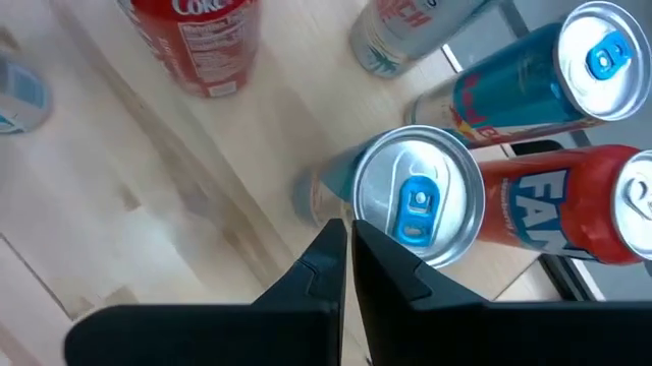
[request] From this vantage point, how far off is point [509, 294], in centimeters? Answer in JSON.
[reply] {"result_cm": 33.4}
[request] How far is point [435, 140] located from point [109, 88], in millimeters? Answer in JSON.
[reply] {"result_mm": 255}
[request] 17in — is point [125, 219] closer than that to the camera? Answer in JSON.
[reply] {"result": true}
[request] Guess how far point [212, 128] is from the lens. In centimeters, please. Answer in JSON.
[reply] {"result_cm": 23.0}
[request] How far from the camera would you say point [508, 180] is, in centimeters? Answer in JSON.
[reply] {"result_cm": 21.2}
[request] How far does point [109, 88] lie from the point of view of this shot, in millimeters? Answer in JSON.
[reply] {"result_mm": 256}
